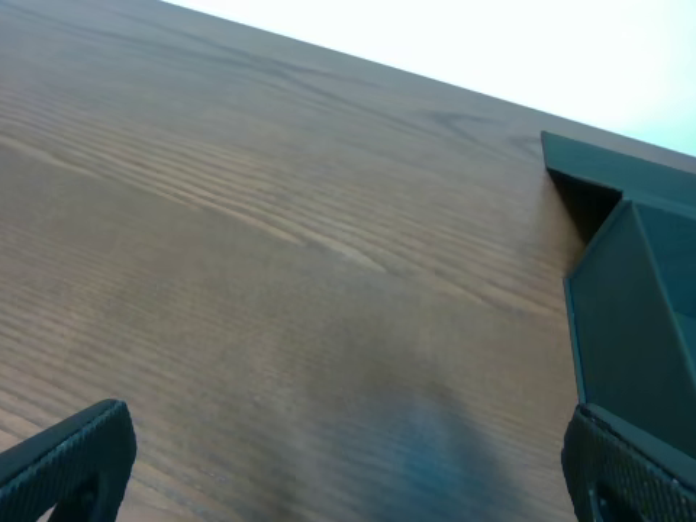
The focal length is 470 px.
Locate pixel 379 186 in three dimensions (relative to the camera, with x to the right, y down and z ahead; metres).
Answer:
(0.026, -0.062, 0.394)

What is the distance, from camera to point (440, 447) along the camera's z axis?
0.794 feet

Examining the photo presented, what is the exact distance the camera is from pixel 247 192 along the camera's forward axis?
0.358 meters

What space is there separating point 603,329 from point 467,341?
78 mm

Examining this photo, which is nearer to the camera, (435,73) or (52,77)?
(52,77)

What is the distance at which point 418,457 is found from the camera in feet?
0.775

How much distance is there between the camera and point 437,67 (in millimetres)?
572

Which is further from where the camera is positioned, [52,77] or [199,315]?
[52,77]

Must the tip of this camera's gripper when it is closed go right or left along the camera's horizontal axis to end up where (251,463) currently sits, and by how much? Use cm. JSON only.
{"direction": "left", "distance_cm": 4.4}

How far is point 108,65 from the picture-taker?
457 mm

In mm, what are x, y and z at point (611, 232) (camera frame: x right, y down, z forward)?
(173, -19, 308)

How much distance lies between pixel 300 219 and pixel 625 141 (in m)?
0.425

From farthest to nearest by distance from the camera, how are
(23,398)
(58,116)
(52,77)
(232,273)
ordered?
(52,77) > (58,116) > (232,273) > (23,398)

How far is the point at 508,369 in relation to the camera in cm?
28.5

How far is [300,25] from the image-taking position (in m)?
0.581

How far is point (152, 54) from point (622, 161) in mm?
512

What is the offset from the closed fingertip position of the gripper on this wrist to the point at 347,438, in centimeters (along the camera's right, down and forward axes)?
(0.1, 5.6, 14.1)

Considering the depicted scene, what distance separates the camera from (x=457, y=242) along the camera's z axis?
0.361 meters

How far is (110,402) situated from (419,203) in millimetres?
324

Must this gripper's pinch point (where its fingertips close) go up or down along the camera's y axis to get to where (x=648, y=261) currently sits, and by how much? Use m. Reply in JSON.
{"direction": "up", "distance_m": 0.034}

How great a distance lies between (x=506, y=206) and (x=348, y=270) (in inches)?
6.74

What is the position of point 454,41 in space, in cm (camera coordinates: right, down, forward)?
(12.5, -25.7, 54.9)

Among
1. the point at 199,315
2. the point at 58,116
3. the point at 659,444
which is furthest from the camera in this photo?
the point at 58,116

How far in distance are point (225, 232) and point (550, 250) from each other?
251mm

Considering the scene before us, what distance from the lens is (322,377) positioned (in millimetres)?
259

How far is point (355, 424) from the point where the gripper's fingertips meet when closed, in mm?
156

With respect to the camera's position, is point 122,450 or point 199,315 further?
point 199,315
